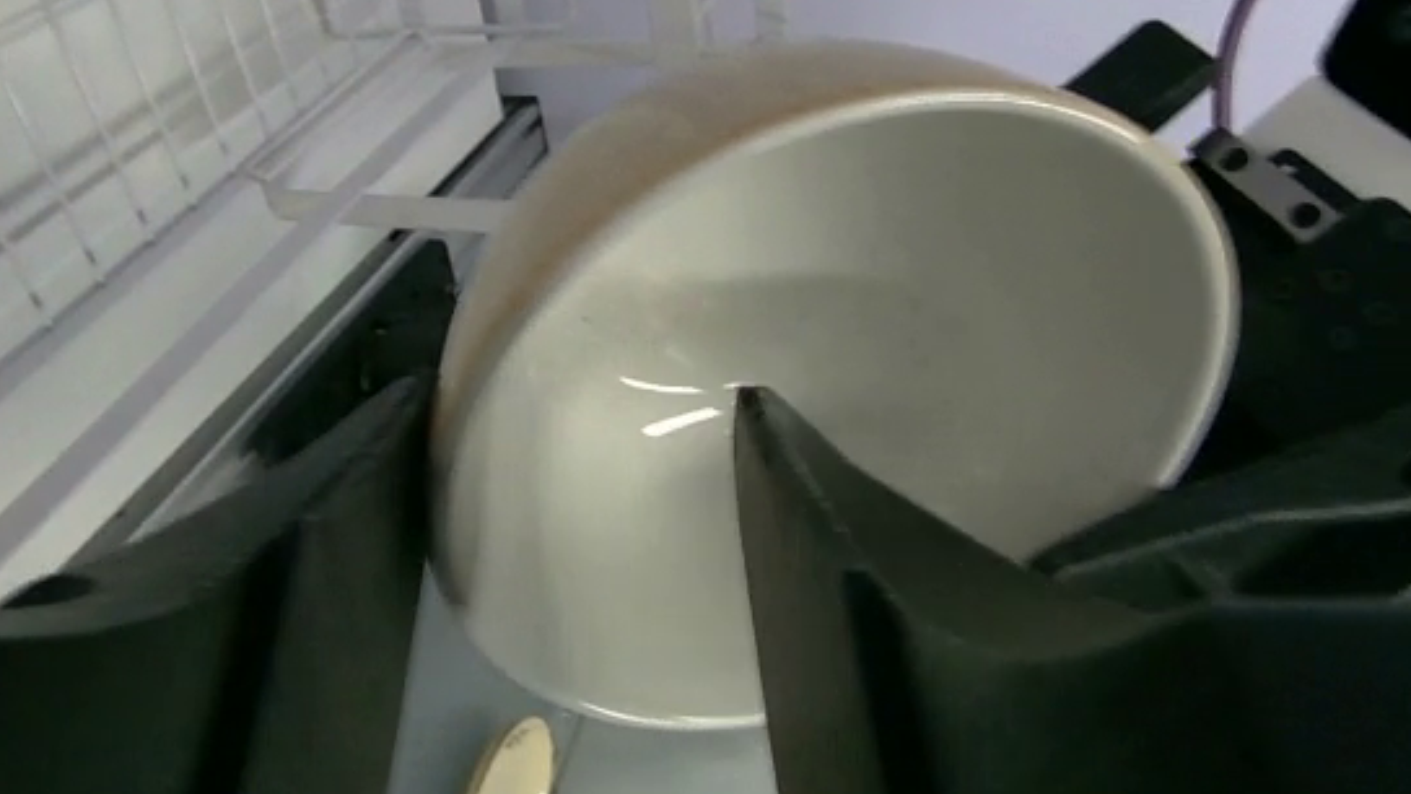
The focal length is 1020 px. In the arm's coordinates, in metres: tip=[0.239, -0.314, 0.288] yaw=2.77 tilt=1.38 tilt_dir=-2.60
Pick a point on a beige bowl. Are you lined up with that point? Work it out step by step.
Beige bowl: pixel (927, 245)
Where the gripper would land, going straight down: (536, 397)
Gap right in the picture ≈ 0.021 m
Gap up in the picture ≈ 0.023 m
Picture right, in the arm's axes = (cos(yaw), sin(yaw)) = (cos(2.77), sin(2.77)) = (-0.932, 0.363)
Picture up, in the arm's axes = (-sin(yaw), cos(yaw)) = (-0.363, -0.932)
Move = gap right * picture right + gap up * picture up = 0.021 * (-0.932, 0.363) + 0.023 * (-0.363, -0.932) = (-0.028, -0.014) m
New position = tip + move = (0.239, -0.314) + (-0.028, -0.014) = (0.211, -0.328) m
Length of the move = sqrt((-0.028)^2 + (-0.014)^2) = 0.031 m
Lined up (within 0.02 m)? 0.031 >= 0.02, so no
